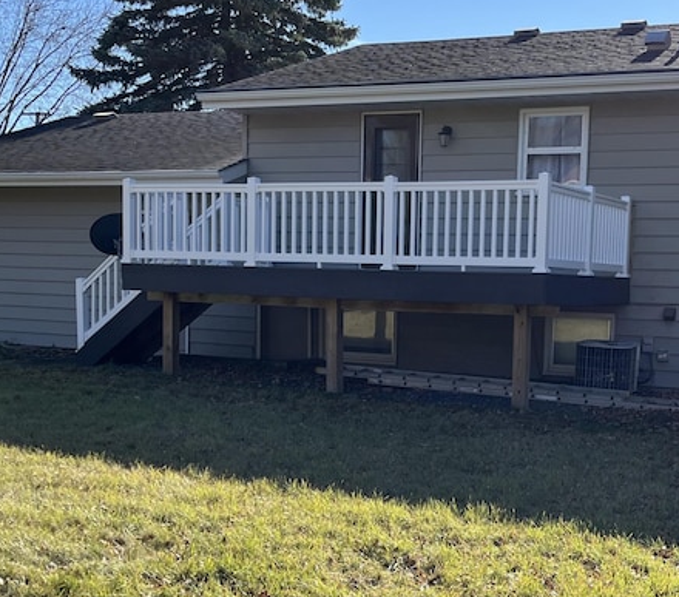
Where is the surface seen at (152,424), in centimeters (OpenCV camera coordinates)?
(-155, 105, 675)

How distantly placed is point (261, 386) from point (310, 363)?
5.73 feet

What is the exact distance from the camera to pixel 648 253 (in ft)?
30.4

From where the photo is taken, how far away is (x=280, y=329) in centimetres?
1093

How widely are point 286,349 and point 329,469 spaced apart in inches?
213

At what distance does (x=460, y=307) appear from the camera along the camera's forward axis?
804 cm

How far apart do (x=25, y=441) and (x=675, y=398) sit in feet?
20.5

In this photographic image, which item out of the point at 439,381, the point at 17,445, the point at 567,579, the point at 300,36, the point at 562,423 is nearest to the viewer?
the point at 567,579

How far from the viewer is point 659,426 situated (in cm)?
735

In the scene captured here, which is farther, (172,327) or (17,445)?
(172,327)

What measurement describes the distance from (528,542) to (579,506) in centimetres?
80

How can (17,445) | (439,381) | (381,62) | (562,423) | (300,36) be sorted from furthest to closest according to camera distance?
(300,36)
(381,62)
(439,381)
(562,423)
(17,445)

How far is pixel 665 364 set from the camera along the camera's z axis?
9.27 metres

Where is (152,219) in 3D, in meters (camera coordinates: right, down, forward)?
(-2.02, -0.84, 8.65)

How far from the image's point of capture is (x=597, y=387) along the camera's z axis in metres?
8.79

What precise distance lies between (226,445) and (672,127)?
19.9ft

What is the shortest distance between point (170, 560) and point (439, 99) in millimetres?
6645

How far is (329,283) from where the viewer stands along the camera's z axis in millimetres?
8147

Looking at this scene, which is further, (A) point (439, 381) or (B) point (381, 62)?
(B) point (381, 62)

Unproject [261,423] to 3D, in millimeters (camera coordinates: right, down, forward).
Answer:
(-665, 1056, 6970)

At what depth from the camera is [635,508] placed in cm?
499

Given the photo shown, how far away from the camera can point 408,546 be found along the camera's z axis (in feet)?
13.6

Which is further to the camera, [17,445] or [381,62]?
[381,62]
